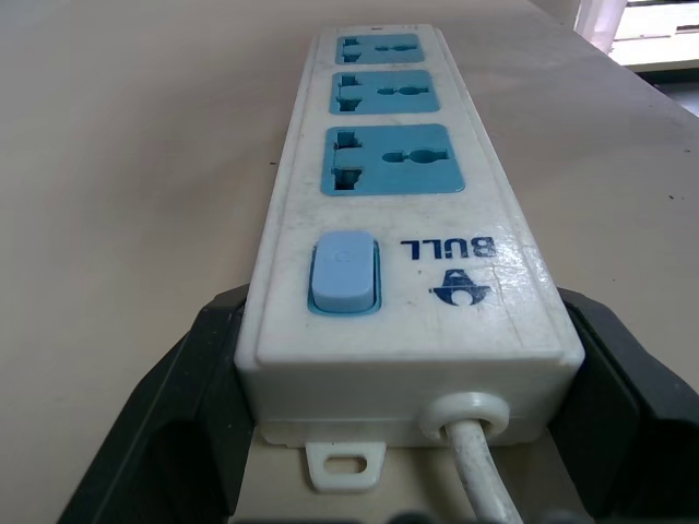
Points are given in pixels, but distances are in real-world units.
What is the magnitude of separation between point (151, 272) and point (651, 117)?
8.11 inches

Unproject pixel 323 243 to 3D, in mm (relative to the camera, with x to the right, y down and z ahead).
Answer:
(-5, -4, 80)

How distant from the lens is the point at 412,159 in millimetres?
110

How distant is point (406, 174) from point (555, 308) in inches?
1.82

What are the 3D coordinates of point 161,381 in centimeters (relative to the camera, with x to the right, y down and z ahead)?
(-2.9, 1.8, 6.5)

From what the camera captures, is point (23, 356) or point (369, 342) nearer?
point (369, 342)

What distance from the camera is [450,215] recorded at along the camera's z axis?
89mm

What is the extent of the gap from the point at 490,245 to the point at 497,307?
0.015 metres

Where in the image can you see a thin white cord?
[481, 480]

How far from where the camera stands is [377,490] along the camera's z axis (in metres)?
0.081

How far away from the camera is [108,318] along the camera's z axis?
0.111 m

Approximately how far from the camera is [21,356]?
0.103 m

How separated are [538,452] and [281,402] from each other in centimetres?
5.1

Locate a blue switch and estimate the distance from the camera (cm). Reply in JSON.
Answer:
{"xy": [344, 271], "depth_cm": 7.5}

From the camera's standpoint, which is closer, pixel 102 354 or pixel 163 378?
pixel 163 378

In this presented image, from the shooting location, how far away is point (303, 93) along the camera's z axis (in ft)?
0.459

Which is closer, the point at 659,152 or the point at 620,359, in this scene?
the point at 620,359

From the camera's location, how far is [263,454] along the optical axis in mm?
85

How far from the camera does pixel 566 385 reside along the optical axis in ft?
0.230
